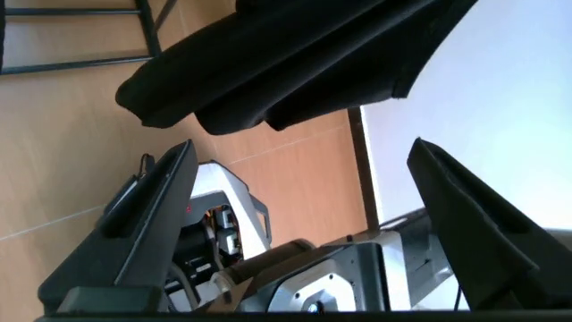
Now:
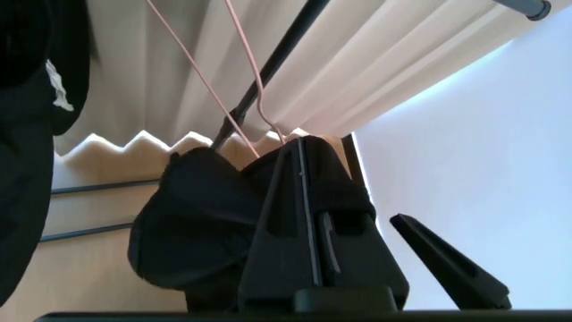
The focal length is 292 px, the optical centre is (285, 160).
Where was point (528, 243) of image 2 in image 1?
[503, 83]
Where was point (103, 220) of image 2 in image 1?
[60, 56]
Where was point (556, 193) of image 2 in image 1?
[548, 29]
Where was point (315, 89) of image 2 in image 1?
out of view
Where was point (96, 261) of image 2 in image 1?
[64, 103]
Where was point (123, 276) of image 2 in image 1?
[101, 120]
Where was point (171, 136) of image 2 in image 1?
out of view
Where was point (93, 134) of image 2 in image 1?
out of view
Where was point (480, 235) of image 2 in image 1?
[459, 80]
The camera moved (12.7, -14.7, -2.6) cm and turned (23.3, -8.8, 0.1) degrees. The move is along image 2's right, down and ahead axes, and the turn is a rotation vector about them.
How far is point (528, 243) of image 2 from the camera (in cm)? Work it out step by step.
Same point in image 1: (503, 83)
Lens distortion: small
With the camera's turn undone = (503, 83) rotated by (-23.3, 8.8, -0.1) degrees = (575, 201)
Disparity in x = 575 - 528 = 47 px
Pixels from centre = 575 - 285 = 290 px
Depth = (focal length * move right - pixels from centre * move ahead) / disparity = (292 * 12.7 - 290 * (-2.6)) / 47 = (3708.4 - (-754)) / 47 = 4462.4 / 47 = 94.9 cm
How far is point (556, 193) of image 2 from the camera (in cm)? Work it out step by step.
Same point in image 1: (548, 29)
Lens distortion: small
With the camera's turn undone = (548, 29) rotated by (-23.3, 8.8, -0.1) degrees = (608, 145)
Disparity in x = 608 - 556 = 52 px
Pixels from centre = 608 - 285 = 323 px
Depth = (focal length * move right - pixels from centre * move ahead) / disparity = (292 * 12.7 - 323 * (-2.6)) / 52 = (3708.4 - (-839.8)) / 52 = 4548.2 / 52 = 87.5 cm
